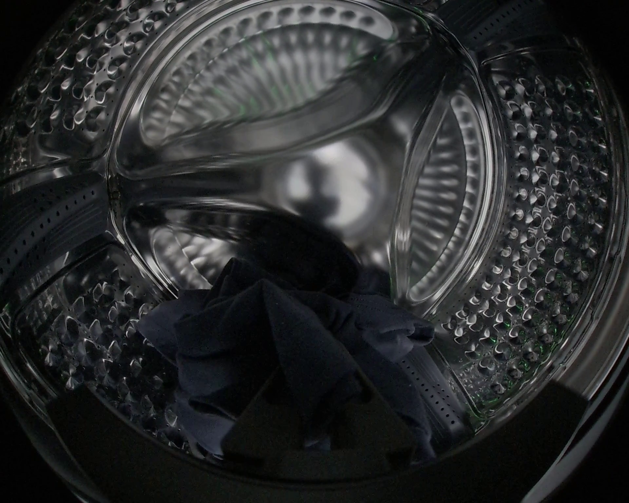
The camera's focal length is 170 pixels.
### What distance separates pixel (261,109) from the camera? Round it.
about 0.10 meters

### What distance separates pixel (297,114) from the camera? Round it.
about 0.10 meters

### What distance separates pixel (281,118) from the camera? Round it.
about 0.10 meters

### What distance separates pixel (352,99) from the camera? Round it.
about 0.09 meters

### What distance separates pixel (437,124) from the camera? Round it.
about 0.11 meters

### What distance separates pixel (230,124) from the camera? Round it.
about 0.10 meters

